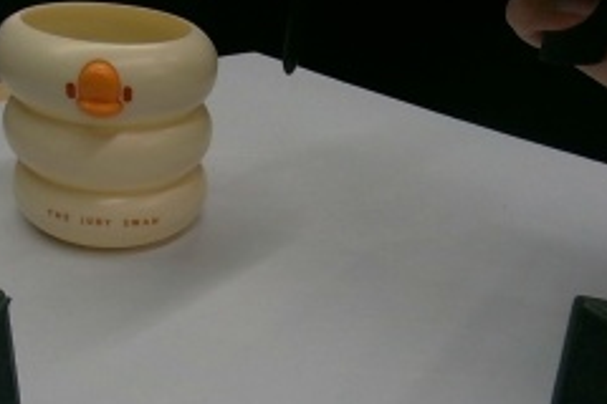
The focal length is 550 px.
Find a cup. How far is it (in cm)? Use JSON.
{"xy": [107, 64], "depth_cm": 22.2}
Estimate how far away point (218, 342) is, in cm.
23.7
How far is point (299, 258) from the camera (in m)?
0.297
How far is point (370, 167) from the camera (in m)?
0.401
